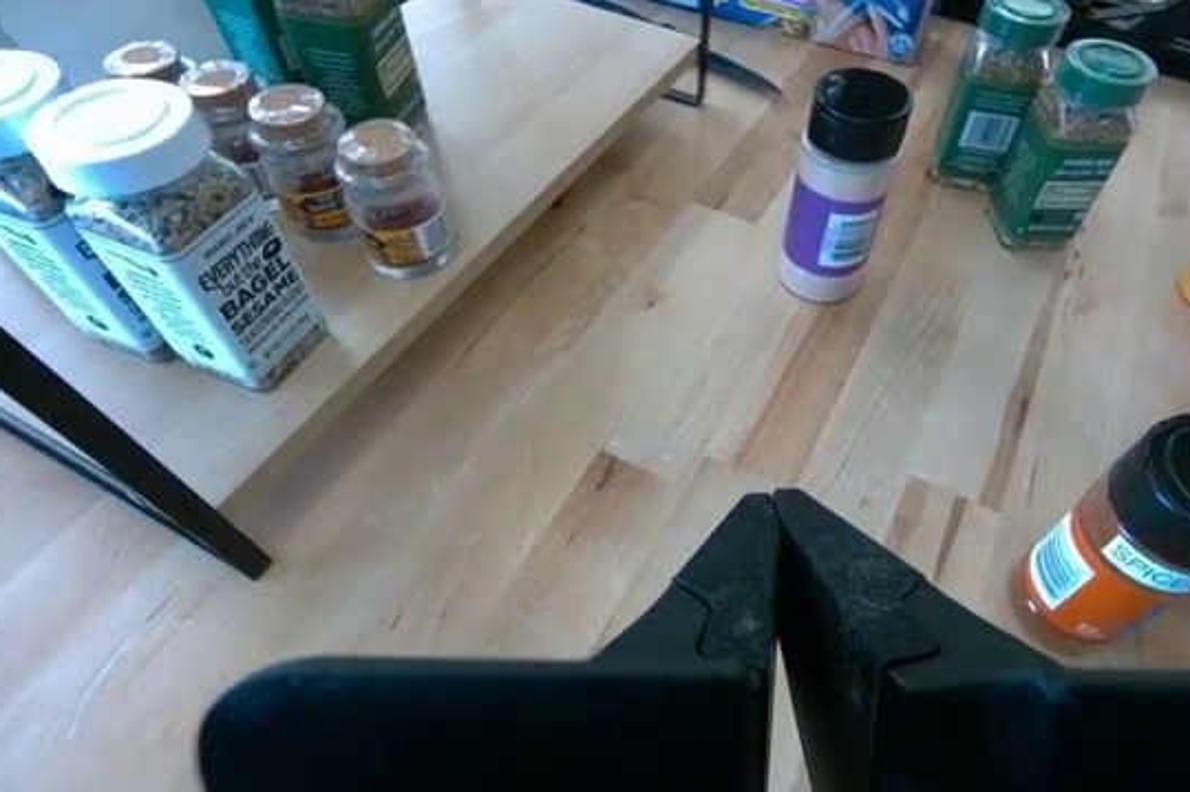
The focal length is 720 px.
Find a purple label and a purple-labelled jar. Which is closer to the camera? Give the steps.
Purple label: at (829, 239), depth ≈ 35.9 cm
Purple-labelled jar: at (853, 140), depth ≈ 31.7 cm
Compare the depths: 31.7 < 35.9
Answer: purple-labelled jar
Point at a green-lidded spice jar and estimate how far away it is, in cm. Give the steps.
Location: (1078, 129)
Edges: (1025, 125), (1114, 169)
Span in pixels = √((1114 − 1025)² + (169 − 125)²) = 99 px
Real span ≈ 5.2 cm
Depth = focal length × real span ÷ span in pixels = 720 × 5.2 ÷ 99 = 37.8 cm
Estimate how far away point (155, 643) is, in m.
0.271
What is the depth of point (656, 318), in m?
0.383
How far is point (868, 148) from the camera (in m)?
0.319
